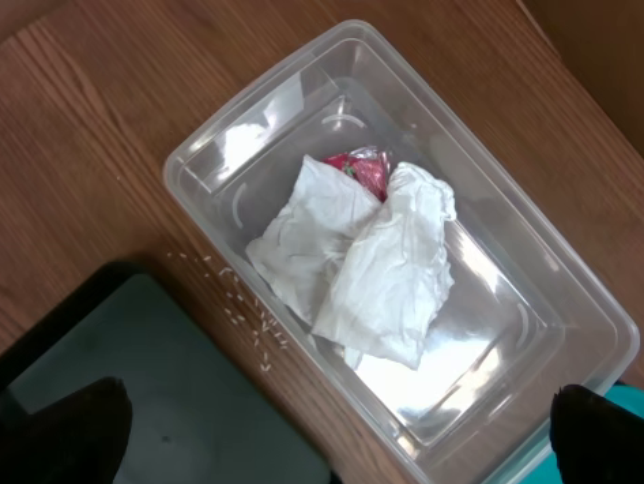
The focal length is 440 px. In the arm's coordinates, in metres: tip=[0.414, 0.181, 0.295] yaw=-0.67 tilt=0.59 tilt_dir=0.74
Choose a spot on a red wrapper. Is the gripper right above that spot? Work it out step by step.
Red wrapper: pixel (364, 162)
Going straight down, the gripper lands at: (306, 329)
Gap right in the image ≈ 0.048 m
Gap up in the image ≈ 0.140 m
Image right, in the arm's axes = (cos(yaw), sin(yaw)) = (cos(-0.67), sin(-0.67)) = (0.784, -0.621)
Image up, in the arm's axes = (-sin(yaw), cos(yaw)) = (0.621, 0.784)
Move = gap right × image right + gap up × image up = 0.048 × (0.784, -0.621) + 0.140 × (0.621, 0.784) = (0.125, 0.080) m
Goal = tip + move = (0.414, 0.181) + (0.125, 0.080) = (0.539, 0.261) m
Length of the move = √(0.125² + 0.080²) = 0.148 m
Lined up (within 0.02 m)? 0.148 ≥ 0.02, so no
